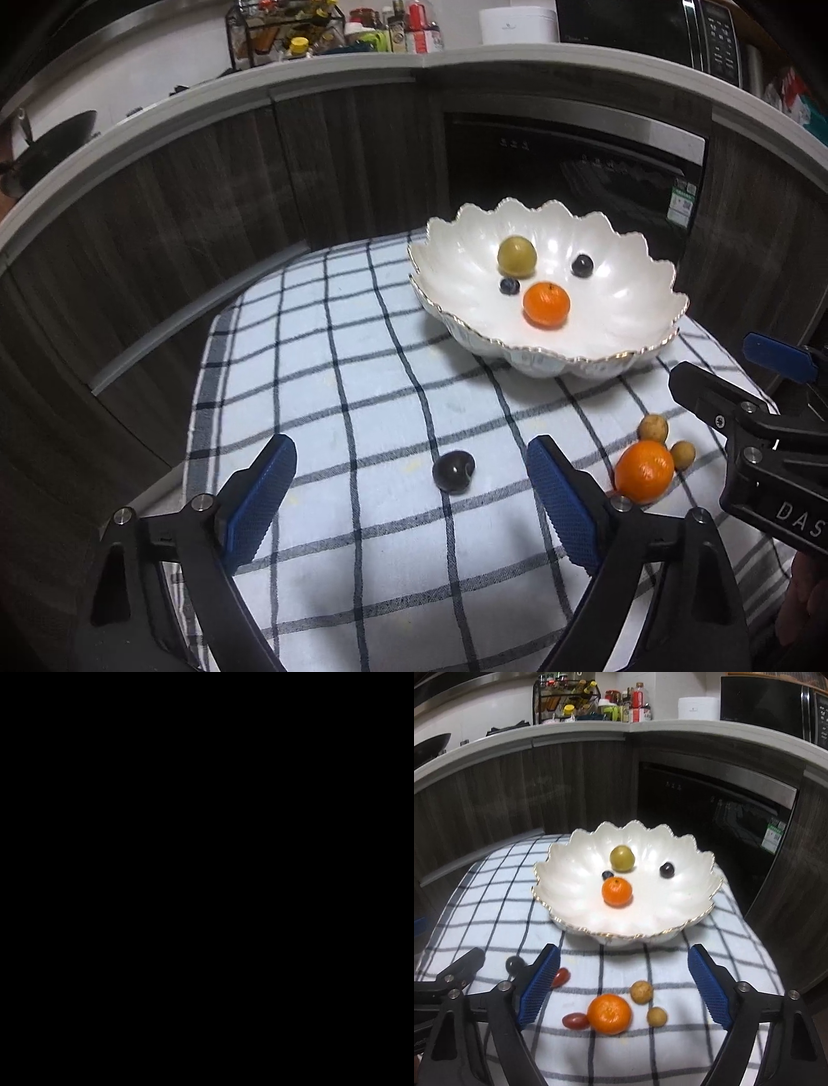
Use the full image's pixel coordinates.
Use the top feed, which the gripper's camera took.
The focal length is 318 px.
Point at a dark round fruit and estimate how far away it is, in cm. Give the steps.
Pixel: (455, 471)
Opposite edges: (433, 464), (473, 477)
Apparent size = √((473 − 433)² + (477 − 464)²) = 42 px
Physical size ≈ 2.7 cm
Distance = focal length × physical size ÷ apparent size = 318 × 2.7 ÷ 42 = 20.4 cm
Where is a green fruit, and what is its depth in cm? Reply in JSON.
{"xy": [516, 256], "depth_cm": 33.6}
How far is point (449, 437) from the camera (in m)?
0.234
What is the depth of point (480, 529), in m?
0.179
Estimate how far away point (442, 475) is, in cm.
19.3
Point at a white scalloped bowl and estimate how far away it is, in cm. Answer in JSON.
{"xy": [627, 309], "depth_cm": 29.1}
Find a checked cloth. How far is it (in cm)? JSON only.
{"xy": [336, 362], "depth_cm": 29.9}
